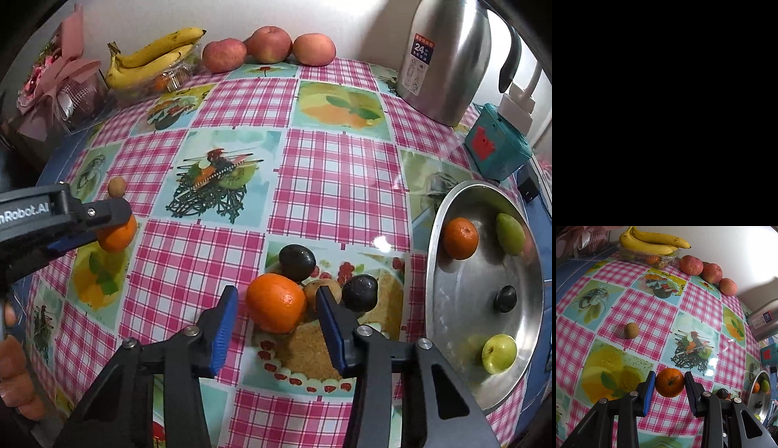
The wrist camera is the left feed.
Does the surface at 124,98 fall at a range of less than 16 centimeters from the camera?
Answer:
No.
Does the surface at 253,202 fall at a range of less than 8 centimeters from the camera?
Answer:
No.
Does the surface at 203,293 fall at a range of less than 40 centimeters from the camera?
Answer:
Yes.
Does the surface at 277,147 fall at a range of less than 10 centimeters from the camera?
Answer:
No.
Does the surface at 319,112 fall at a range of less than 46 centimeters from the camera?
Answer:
Yes.
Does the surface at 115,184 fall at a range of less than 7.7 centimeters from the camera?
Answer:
No.
